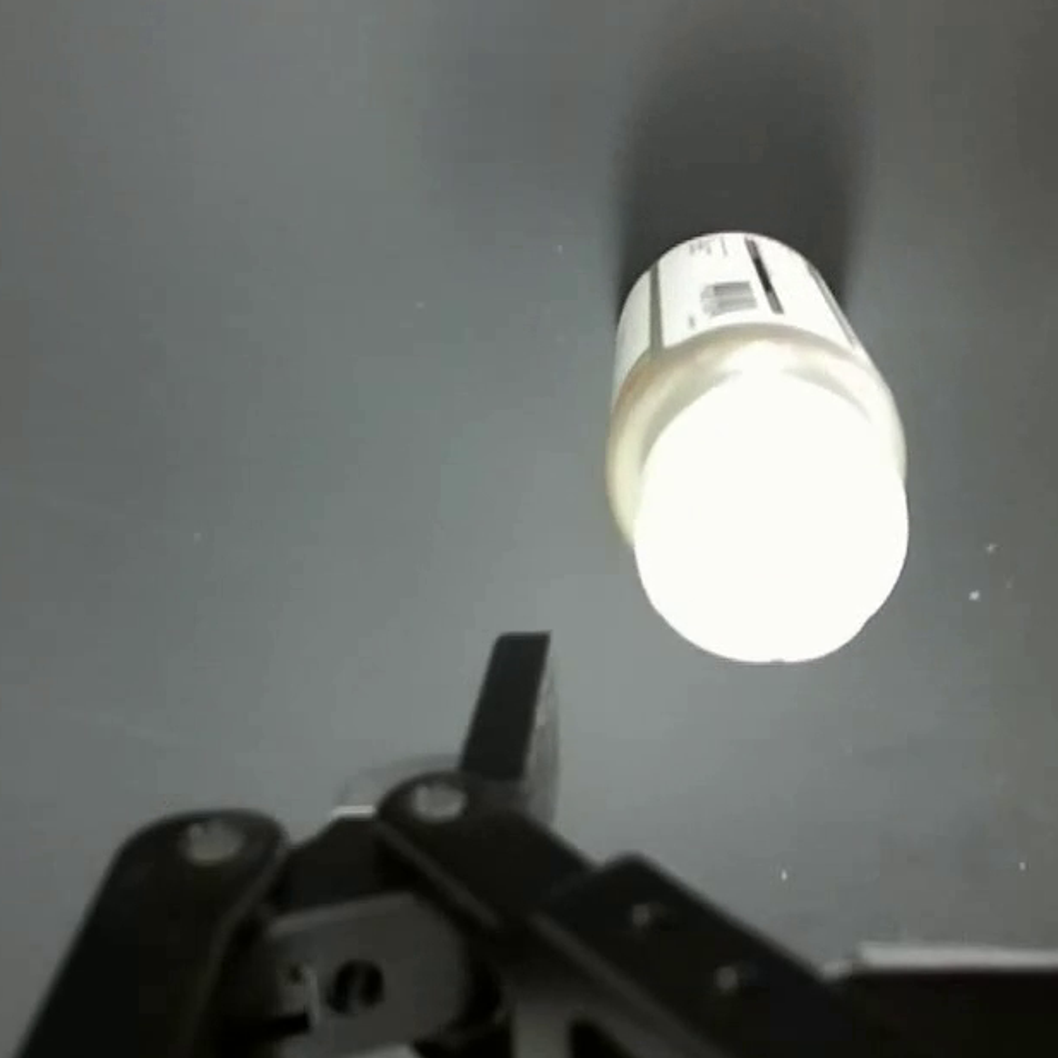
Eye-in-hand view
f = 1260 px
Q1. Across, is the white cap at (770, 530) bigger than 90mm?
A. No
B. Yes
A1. A

